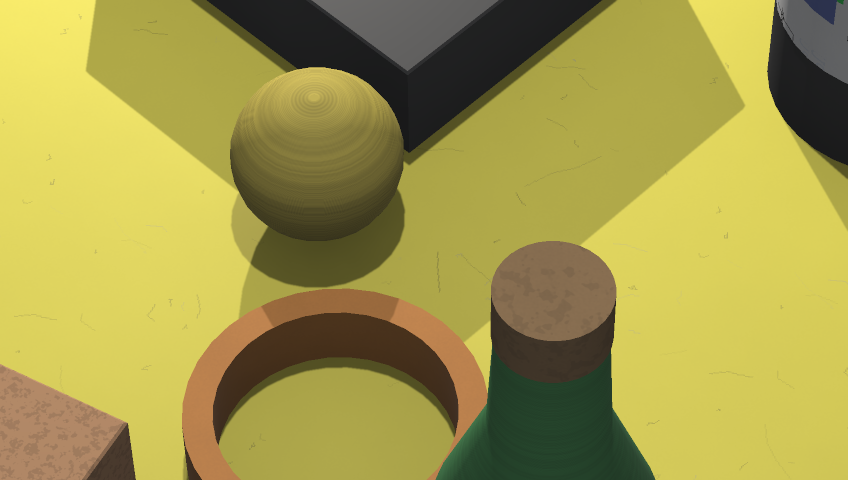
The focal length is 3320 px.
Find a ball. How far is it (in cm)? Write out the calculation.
Location: (317, 154)
Edges: (230, 154), (403, 154)
Size in pixels = 403 - 230 = 173 px
Physical size ≈ 5.6 cm
Depth = focal length * physical size / size in pixels = 3320 * 5.6 / 173 = 107.5 cm
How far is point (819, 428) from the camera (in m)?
1.046
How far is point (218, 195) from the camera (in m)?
1.106
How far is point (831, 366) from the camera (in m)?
1.061
